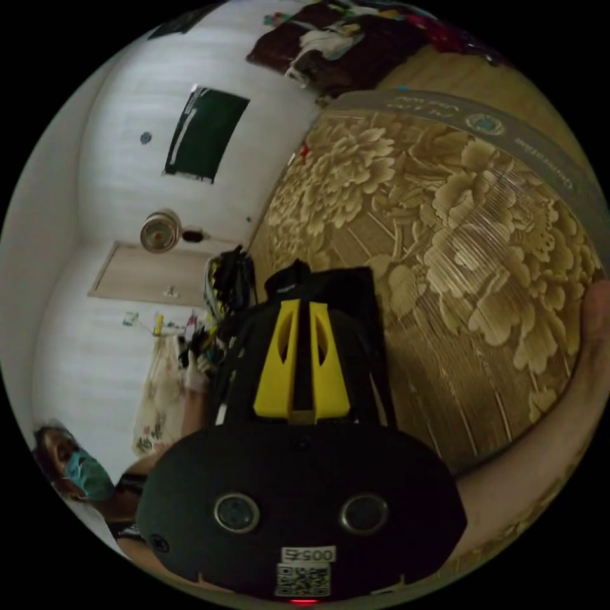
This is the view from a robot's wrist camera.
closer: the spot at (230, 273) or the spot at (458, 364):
spot at (458, 364)
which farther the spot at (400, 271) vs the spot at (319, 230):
spot at (319, 230)
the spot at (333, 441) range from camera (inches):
1.8
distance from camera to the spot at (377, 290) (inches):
11.3
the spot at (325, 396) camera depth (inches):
2.6
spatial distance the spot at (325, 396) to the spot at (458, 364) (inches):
8.5
